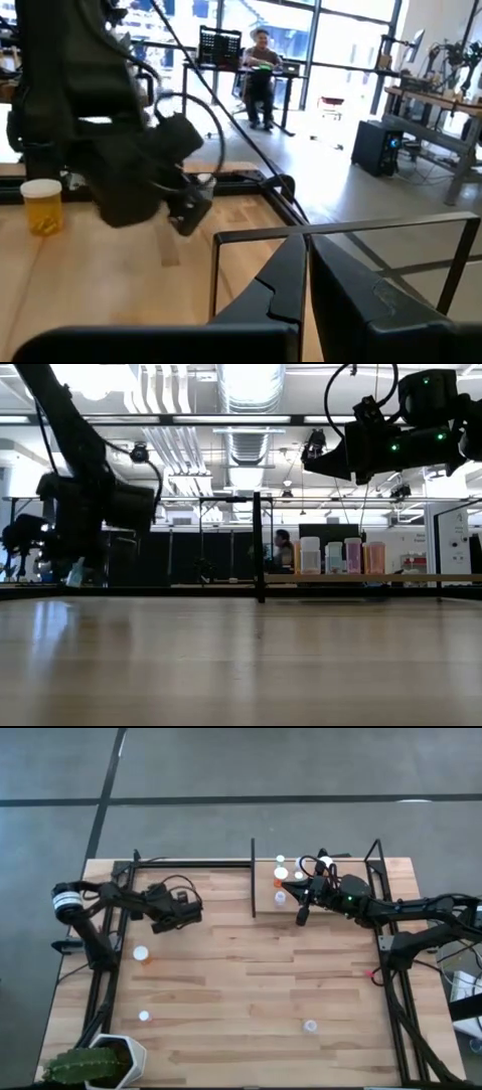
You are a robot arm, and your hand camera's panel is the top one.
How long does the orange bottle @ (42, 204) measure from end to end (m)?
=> About 0.077 m.
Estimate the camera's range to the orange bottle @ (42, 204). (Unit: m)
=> About 0.462 m.
